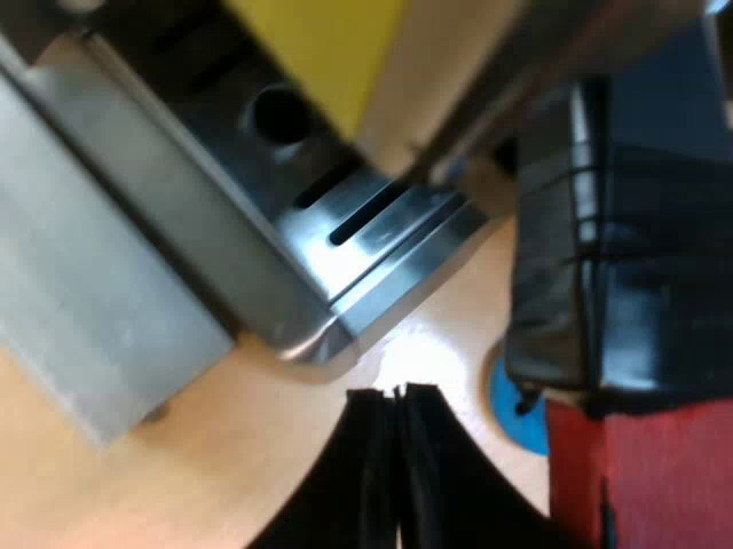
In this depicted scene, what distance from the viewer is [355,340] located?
0.719 feet

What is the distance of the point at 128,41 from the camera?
0.21 meters

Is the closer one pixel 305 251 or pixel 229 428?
pixel 305 251

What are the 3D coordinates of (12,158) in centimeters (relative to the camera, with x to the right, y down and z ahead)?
(-10.6, -3.9, 20.4)

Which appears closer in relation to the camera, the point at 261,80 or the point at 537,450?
the point at 261,80

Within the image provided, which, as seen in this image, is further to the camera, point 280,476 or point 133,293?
point 280,476

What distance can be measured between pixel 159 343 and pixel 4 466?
0.284 feet

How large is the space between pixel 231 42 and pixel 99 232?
71mm

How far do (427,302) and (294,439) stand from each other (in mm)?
75

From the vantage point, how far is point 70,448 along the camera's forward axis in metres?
0.25

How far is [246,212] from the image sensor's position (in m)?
0.21

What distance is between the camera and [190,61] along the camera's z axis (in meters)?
0.21

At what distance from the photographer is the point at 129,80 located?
0.21 metres

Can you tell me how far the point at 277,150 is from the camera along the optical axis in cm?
21.5

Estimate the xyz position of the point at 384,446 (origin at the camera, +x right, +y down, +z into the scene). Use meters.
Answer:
(0.001, 0.022, 0.098)

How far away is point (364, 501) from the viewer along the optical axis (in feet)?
0.27

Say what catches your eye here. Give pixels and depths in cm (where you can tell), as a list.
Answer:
- espresso machine (102,285): 20.7 cm
- blue disc (521,432): 27.4 cm
- handle (641,263)

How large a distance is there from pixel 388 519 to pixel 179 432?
0.564ft
